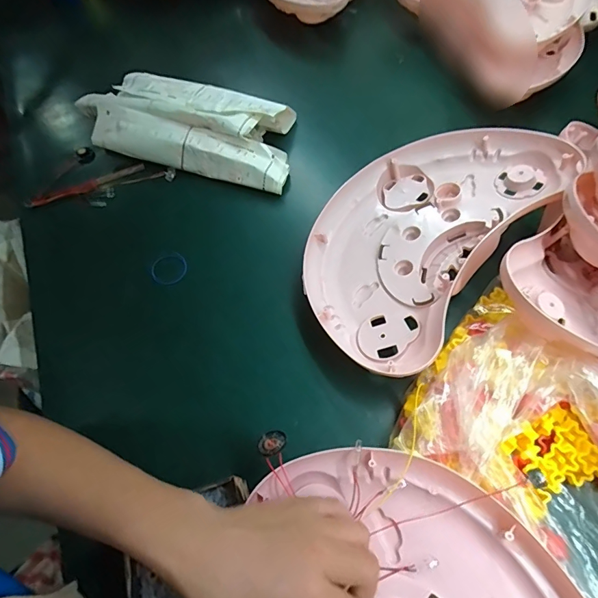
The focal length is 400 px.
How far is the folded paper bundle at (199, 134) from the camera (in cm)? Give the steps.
Opposite edges: (74, 103), (286, 156)
Physical span: about 32.9 cm
Span in the image = sqrt((286 - 74)^2 + (156 - 103)^2) = 219 px
Distance from the camera = focal length * physical span / span in the image = 400 * 32.9 / 219 = 60.1 cm
